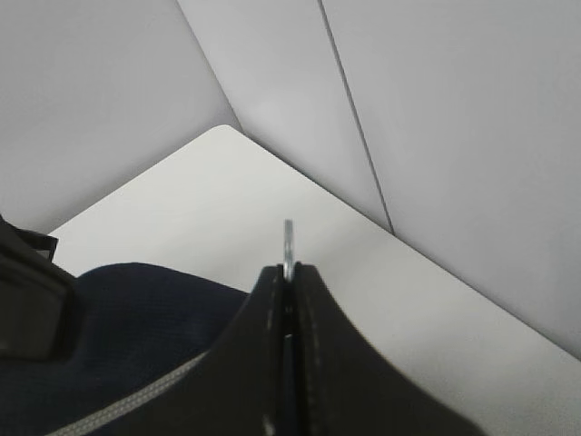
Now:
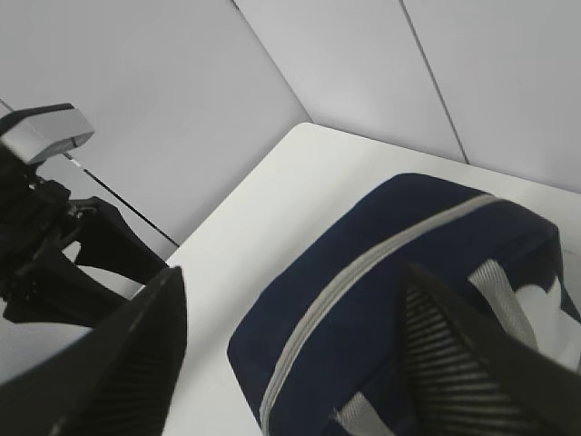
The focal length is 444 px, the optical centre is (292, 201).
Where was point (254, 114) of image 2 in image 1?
[164, 102]
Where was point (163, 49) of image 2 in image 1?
out of view
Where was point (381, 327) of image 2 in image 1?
out of view
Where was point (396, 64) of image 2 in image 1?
[308, 60]
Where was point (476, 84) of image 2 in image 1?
[404, 113]
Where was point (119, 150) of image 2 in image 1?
out of view
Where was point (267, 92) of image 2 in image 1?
[186, 77]
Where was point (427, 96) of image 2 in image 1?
[344, 121]
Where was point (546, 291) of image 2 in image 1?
out of view
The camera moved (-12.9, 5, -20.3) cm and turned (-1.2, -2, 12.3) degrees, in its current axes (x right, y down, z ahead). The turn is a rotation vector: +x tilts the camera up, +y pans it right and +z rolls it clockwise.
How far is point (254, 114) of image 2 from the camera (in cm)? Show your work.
Match in image 1: (164, 102)
Lens distortion: small
With the camera's turn undone = (164, 102) rotated by (1.2, 2, -12.3) degrees = (161, 121)
Shift in x = 161 - 254 = -93 px
Pixels from centre = 161 - 292 = -131 px
Depth = (focal length · move right - pixels from centre · move ahead) / shift = (444 · (-12.9) - (-131) · (-20.3)) / (-93) = (-5727.6 - 2659.3) / (-93) = -8386.9 / (-93) = 90.2 cm
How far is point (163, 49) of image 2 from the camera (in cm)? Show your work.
Match in image 1: out of view, so can't triangulate
Estimated depth ≈ 77.4 cm
